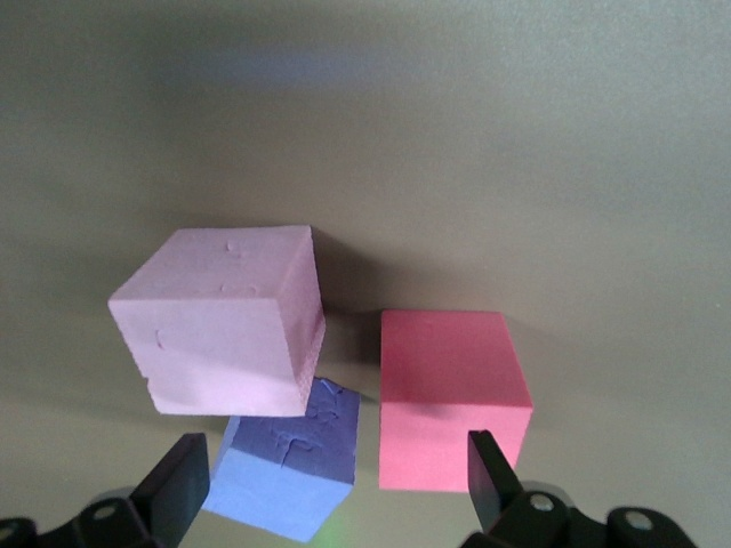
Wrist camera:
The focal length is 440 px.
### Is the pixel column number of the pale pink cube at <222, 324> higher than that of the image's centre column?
No

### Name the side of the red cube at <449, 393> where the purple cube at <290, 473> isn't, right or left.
Right

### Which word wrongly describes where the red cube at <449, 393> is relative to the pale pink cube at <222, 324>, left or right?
Left

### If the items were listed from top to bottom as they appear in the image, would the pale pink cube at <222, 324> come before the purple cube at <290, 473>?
Yes

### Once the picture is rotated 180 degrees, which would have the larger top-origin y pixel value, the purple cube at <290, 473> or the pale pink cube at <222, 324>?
The pale pink cube

